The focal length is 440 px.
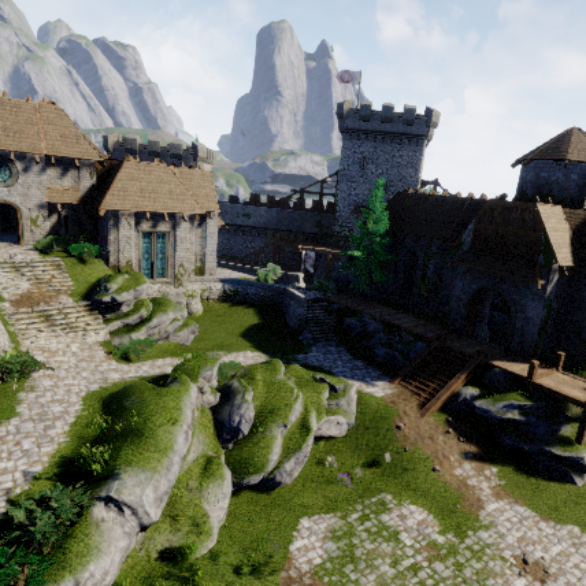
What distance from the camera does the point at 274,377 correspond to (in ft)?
75.4

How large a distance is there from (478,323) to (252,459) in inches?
782

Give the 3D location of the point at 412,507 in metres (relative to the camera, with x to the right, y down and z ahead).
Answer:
(5.10, 9.04, 17.89)

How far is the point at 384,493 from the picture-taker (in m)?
18.7

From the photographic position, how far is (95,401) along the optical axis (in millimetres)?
19544

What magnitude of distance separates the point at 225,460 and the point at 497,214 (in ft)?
68.0

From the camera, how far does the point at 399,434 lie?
70.4 feet

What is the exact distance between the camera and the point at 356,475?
1978 centimetres

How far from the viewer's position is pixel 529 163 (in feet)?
88.8

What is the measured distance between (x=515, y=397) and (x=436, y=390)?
432cm

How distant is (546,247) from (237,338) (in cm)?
2026

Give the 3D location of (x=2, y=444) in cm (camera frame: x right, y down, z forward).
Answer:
(-997, 526, 1604)

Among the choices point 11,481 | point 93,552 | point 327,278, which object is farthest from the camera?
point 327,278

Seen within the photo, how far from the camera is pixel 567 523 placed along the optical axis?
1737cm

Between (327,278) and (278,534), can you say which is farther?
(327,278)

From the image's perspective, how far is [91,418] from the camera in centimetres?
1795

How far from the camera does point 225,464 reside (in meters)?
17.9

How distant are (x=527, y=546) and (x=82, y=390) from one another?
1974 cm

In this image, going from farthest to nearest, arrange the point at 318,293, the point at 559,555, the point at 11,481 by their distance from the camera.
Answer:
the point at 318,293
the point at 559,555
the point at 11,481

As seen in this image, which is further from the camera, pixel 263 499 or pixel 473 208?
pixel 473 208

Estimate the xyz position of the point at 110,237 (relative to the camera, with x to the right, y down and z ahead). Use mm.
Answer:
(-12131, -3702, 30845)

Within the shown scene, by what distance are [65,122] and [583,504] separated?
3762 cm

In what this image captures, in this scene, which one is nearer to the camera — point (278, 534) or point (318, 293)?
point (278, 534)
